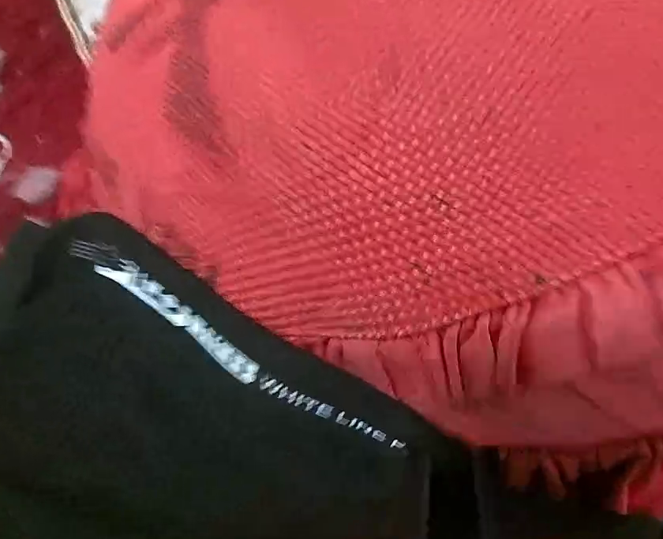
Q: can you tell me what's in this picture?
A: it's a close view of a red, textured fabric item with a gathered ruffle edge, along with something black that has white lettering on it.
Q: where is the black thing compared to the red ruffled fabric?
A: the black thing is next to the red fabric, at the lower left and overlapping its edge.
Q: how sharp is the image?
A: pretty soft and a bit blurry
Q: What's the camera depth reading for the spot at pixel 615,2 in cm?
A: roughly 7.5 cm
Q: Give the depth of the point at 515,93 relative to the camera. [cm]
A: roughly 8.8 cm
